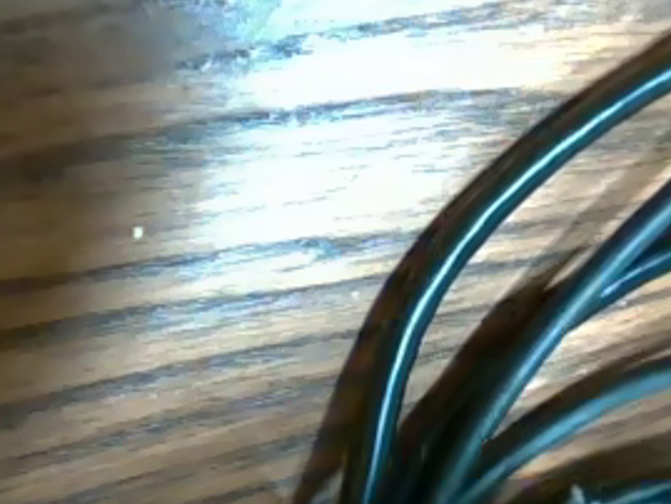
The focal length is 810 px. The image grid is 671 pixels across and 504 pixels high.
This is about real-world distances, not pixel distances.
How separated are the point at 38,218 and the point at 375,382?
3.9cm

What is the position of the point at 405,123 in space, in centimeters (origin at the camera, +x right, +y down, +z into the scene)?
(0.8, -1.4, 8.8)

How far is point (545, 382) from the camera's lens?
102mm

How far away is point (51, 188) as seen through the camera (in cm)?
7.9

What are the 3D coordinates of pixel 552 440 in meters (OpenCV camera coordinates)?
(0.028, 0.024, 0.101)

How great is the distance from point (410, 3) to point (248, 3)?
0.055 ft

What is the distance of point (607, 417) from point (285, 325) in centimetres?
4.9

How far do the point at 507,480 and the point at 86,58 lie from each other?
0.071 m

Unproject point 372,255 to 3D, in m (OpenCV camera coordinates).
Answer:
(0.004, 0.000, 0.090)

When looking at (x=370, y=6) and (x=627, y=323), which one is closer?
(x=370, y=6)

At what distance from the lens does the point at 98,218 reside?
0.081 meters

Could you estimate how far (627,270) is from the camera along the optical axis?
0.325ft

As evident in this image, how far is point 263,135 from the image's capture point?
8.3cm

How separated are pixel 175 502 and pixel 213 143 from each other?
39 millimetres

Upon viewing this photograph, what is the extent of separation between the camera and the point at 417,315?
90mm

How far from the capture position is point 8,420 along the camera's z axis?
0.083 metres

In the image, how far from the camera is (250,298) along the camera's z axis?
87 mm

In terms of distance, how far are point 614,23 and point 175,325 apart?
2.36 inches

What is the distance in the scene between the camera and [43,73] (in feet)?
0.250

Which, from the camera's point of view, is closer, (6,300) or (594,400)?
(6,300)
